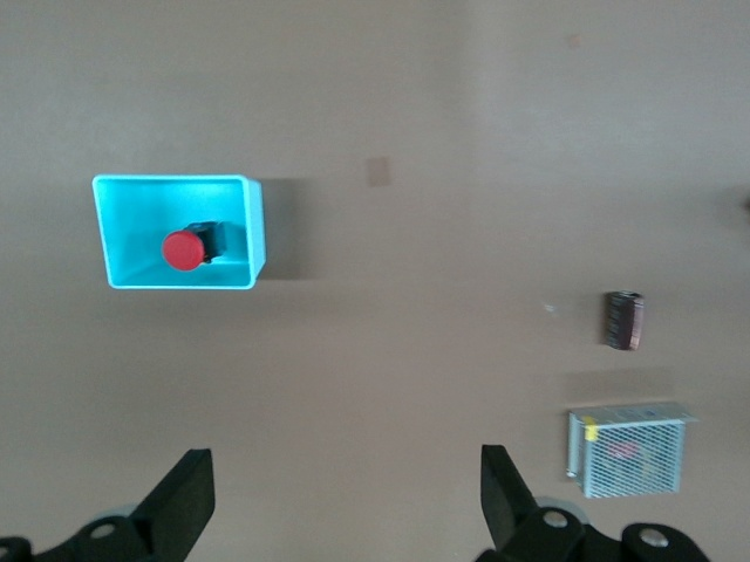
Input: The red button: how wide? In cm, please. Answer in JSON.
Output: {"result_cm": 3.9}
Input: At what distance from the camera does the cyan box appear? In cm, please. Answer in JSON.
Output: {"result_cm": 48.7}
